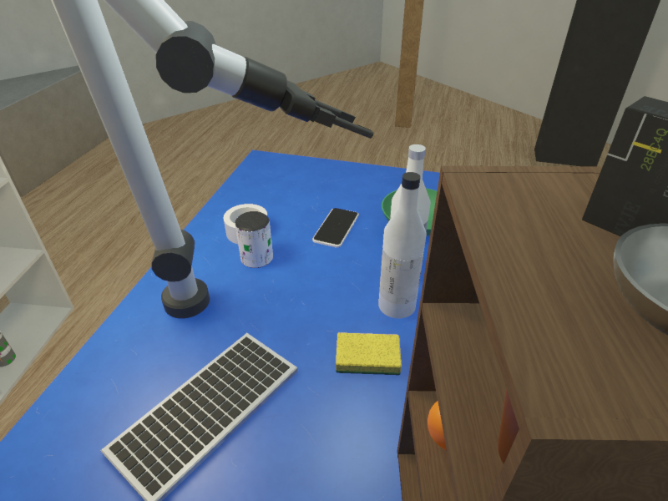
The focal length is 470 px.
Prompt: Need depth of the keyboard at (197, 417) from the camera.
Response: approximately 755 mm

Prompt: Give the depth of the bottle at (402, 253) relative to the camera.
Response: approximately 841 mm

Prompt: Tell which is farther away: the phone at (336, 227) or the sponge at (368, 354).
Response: the phone

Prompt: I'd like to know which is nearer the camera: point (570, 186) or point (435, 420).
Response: point (570, 186)

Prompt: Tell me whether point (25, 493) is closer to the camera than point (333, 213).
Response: yes

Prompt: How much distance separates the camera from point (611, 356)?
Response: approximately 256 mm

